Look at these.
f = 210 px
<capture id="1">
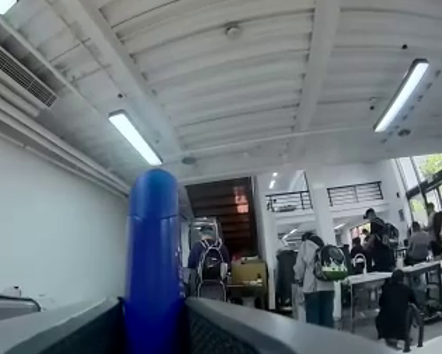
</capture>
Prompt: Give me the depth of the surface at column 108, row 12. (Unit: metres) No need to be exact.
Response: 1.2

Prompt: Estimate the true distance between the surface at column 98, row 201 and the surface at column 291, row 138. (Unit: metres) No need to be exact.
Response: 3.4

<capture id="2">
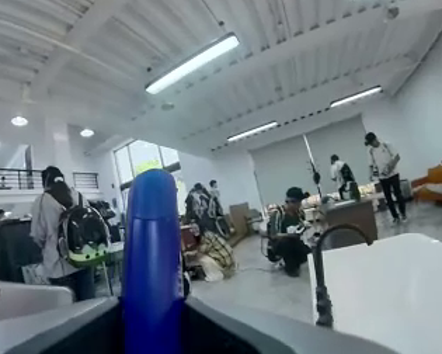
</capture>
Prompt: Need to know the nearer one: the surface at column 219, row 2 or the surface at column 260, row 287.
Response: surface at column 219, row 2

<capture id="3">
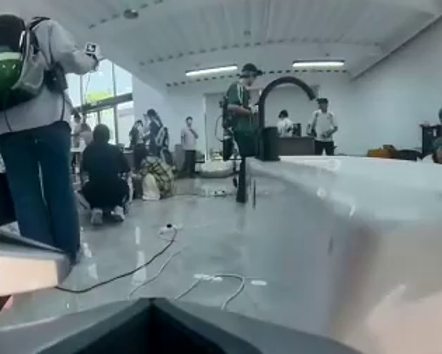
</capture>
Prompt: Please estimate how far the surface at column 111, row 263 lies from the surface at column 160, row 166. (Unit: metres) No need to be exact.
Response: 1.9

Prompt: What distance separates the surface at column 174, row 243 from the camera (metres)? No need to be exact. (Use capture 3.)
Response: 1.4

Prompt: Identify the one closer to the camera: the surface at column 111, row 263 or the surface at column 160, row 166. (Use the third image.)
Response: surface at column 111, row 263

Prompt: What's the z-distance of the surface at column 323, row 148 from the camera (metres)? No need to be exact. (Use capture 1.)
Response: 3.8

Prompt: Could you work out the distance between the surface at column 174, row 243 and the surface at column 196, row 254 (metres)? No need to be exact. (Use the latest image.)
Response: 0.2

